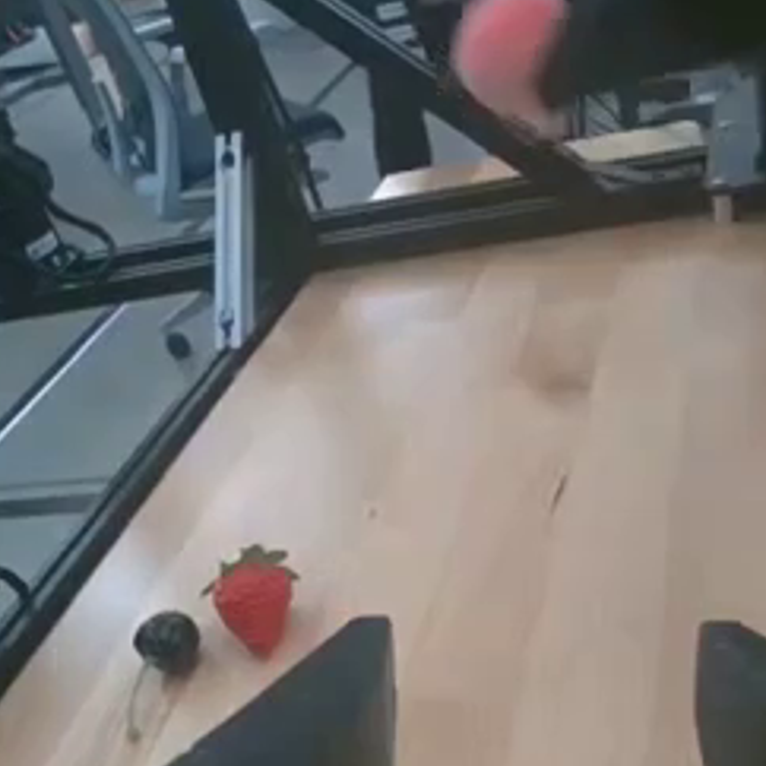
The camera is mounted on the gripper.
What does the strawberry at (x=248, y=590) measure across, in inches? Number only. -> 1.4
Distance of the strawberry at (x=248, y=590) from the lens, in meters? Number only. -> 0.415
